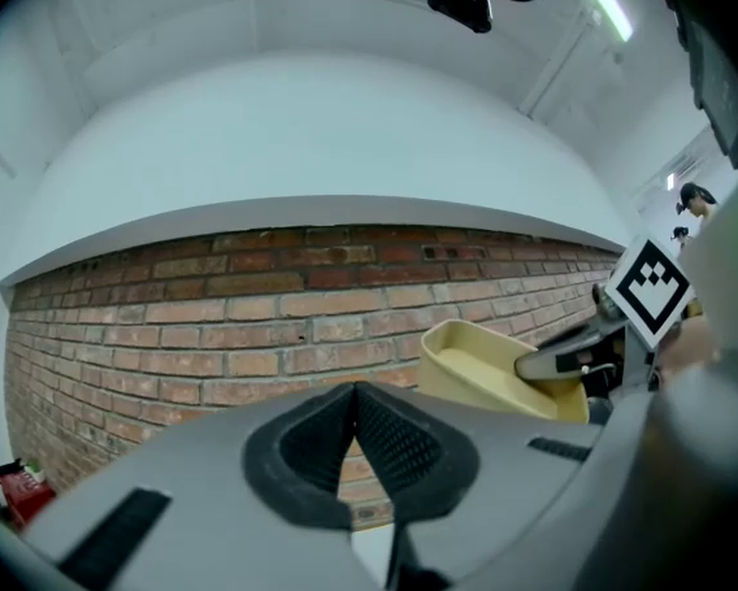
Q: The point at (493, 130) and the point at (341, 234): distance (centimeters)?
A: roughly 70.4 cm
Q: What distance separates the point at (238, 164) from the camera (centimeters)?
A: roughly 30.2 cm
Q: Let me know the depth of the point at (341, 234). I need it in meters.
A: roughly 0.469 m
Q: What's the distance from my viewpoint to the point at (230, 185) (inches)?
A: roughly 11.2 in
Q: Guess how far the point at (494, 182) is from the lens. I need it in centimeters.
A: roughly 45.2 cm
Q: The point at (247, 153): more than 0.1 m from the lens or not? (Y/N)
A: Y
